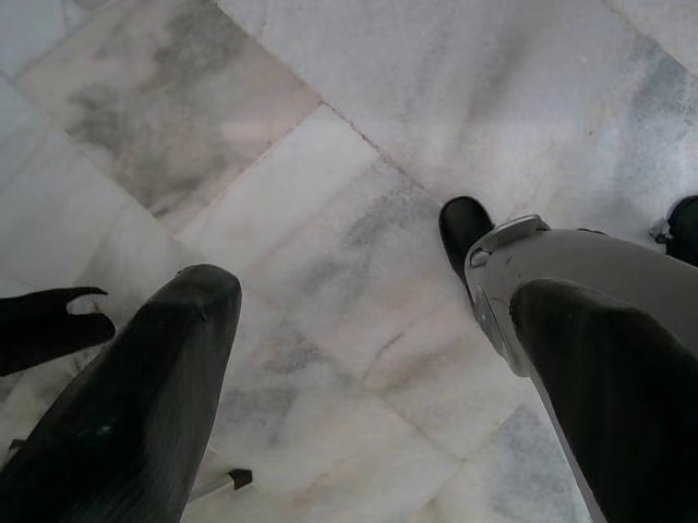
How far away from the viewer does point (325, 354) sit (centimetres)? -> Somewhere near 66.4 cm.
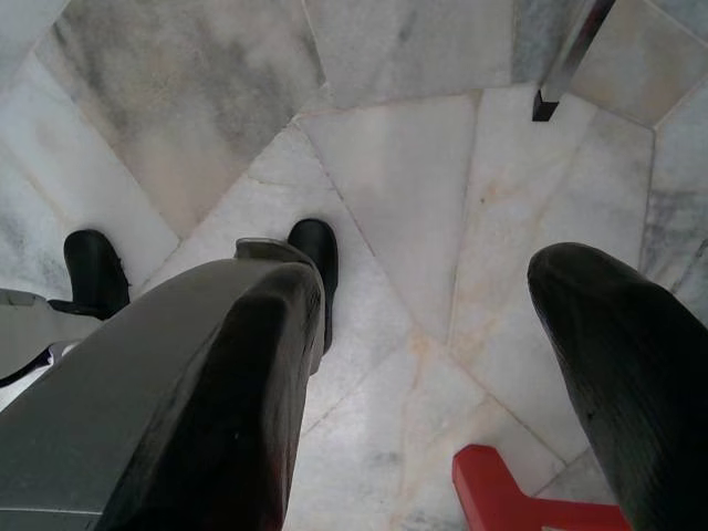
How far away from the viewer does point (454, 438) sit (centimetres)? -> Somewhere near 65.3 cm.
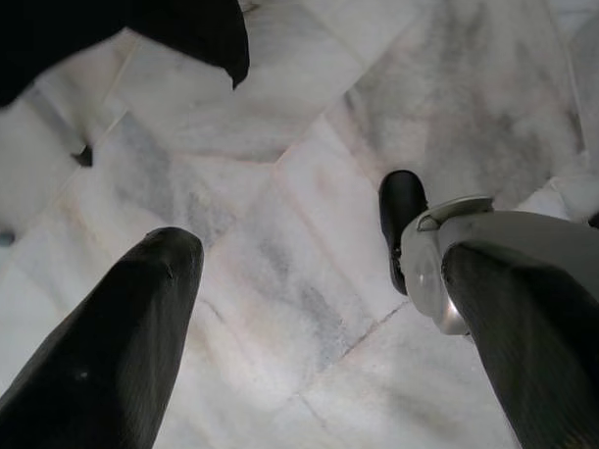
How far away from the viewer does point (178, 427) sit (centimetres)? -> Somewhere near 71.8 cm.
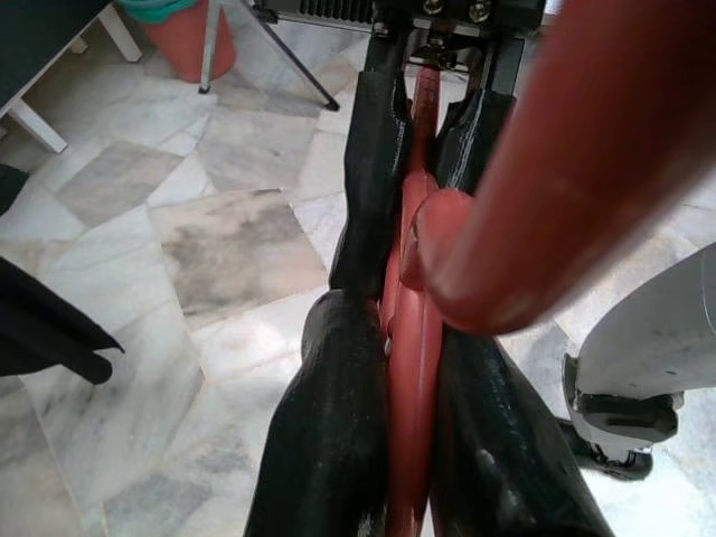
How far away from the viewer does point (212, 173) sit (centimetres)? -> Somewhere near 113.4 cm.
